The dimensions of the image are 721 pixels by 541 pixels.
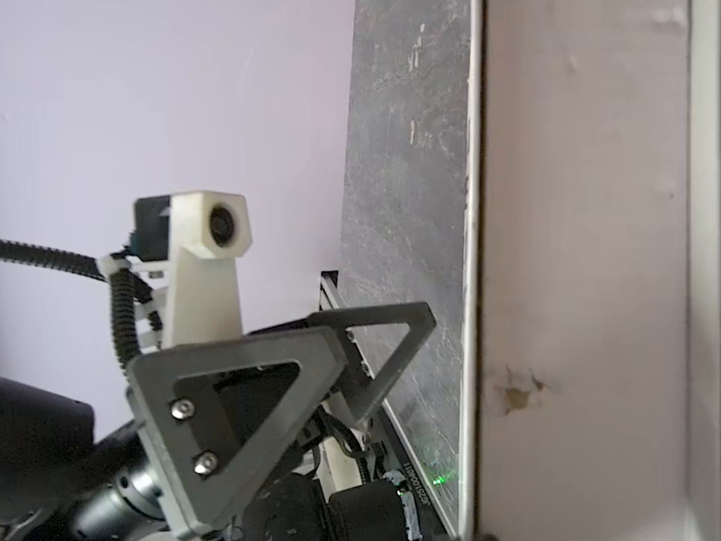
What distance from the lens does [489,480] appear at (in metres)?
0.085

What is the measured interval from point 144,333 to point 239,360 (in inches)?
3.79

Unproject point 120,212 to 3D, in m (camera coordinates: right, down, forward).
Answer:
(-0.231, -0.054, 0.574)

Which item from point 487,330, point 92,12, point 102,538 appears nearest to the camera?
point 487,330

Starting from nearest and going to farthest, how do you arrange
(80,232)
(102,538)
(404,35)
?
1. (102,538)
2. (404,35)
3. (80,232)

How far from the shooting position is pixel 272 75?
0.549m

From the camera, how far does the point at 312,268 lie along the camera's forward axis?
665mm

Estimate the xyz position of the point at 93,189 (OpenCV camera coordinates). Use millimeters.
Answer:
(-248, -74, 559)

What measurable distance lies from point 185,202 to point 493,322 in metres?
0.216

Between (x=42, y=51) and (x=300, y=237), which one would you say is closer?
(x=42, y=51)

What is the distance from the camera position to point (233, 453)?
21.1cm

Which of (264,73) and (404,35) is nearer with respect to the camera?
(404,35)

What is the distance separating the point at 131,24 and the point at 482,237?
0.513 meters

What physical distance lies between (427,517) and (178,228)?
0.278 meters

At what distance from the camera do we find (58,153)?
0.539 meters

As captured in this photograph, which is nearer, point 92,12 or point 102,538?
point 102,538

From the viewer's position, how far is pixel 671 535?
0.301 ft

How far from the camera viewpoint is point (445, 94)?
1.113 feet

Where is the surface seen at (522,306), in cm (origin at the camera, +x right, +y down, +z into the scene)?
(3.0, 0.6, 8.8)

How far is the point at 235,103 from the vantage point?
1.813 ft

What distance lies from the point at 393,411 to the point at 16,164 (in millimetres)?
400

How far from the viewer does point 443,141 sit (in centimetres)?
34.7

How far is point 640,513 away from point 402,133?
35.3 cm
